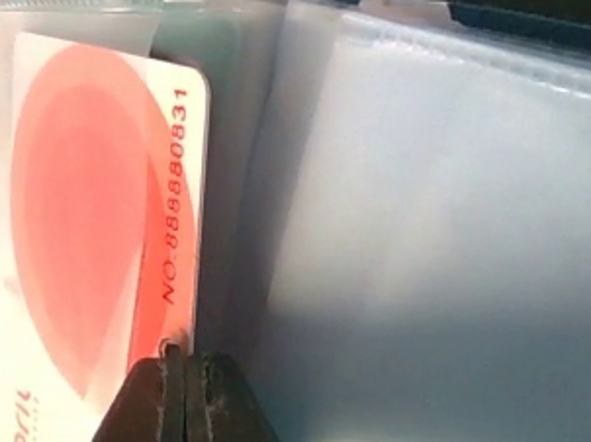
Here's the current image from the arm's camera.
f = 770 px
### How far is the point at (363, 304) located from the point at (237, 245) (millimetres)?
Close to 19 millimetres.

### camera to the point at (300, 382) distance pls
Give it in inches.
Approximately 3.9 inches.

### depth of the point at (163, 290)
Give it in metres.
Close to 0.099 metres.

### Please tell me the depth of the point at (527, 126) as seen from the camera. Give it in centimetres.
I'd estimate 8.2 centimetres.

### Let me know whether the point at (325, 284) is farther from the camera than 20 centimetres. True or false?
False.

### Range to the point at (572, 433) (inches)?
Estimated at 3.2 inches.

